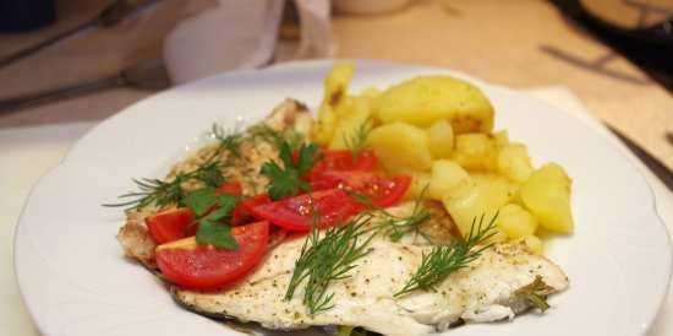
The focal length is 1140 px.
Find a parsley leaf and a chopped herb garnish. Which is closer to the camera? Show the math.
Parsley leaf: at (290, 171), depth: about 49.3 cm
Chopped herb garnish: at (449, 258), depth: about 44.3 cm
Depths: 44.3 < 49.3
Closer: chopped herb garnish
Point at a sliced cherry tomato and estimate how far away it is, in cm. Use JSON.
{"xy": [307, 210], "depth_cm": 47.3}
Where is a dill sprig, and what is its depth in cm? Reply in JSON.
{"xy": [170, 187], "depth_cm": 48.8}
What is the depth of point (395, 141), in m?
0.506
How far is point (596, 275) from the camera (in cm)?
45.1
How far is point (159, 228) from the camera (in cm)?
45.8
